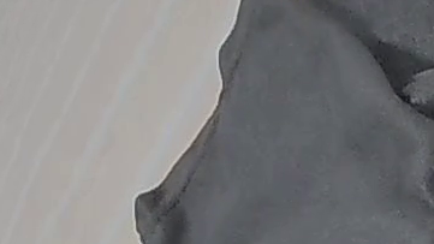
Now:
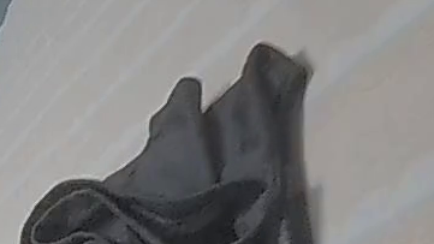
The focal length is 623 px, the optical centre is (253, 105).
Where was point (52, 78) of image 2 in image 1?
[22, 151]
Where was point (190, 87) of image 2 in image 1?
out of view
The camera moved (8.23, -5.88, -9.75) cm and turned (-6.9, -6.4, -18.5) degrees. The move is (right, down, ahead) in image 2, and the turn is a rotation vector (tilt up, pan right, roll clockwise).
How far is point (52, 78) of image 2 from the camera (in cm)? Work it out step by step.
In image 1: (22, 151)
Lens distortion: too large to triangulate
Depth by eye ≈ 70.2 cm
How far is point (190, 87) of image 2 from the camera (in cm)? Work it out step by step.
In image 1: out of view, so can't triangulate
Depth by eye ≈ 32.8 cm
